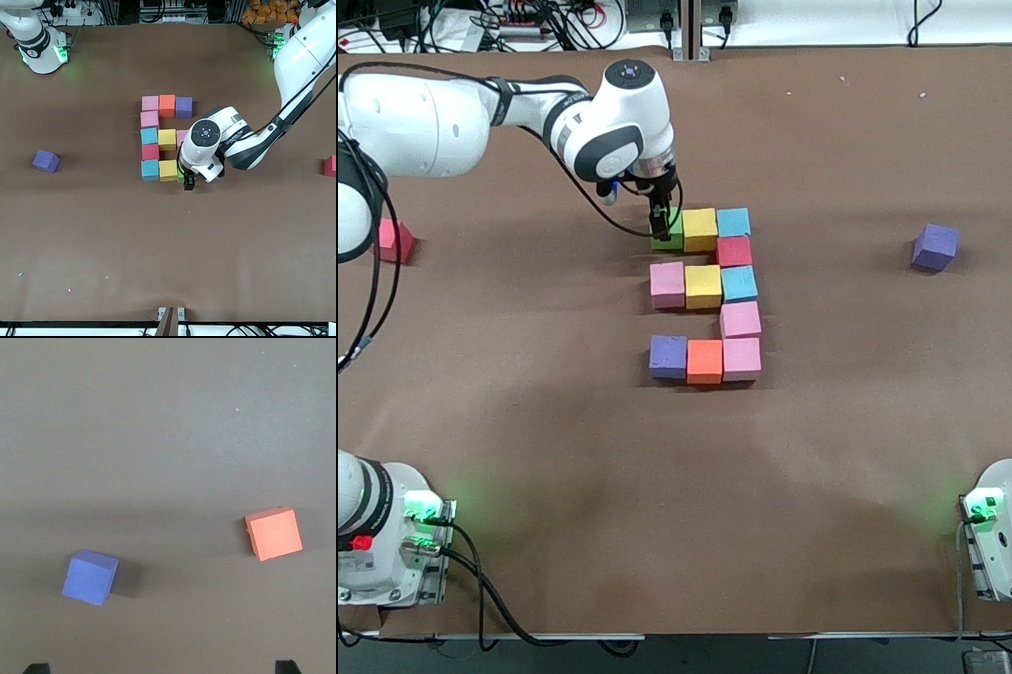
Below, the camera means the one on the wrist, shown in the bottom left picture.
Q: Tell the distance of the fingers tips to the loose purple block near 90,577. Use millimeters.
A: 406
